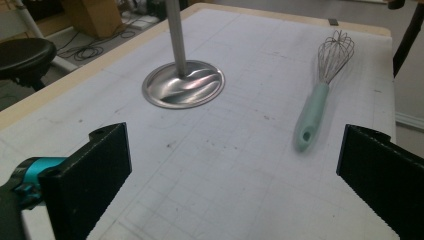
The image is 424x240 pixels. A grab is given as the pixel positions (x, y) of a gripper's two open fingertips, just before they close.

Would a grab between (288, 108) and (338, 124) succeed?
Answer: Yes

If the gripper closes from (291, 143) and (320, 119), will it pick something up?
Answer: No

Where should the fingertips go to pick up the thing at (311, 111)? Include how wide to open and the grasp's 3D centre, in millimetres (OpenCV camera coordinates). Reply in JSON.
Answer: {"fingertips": [[296, 112], [328, 122]], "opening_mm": 44, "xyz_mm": [143, -4, 310]}

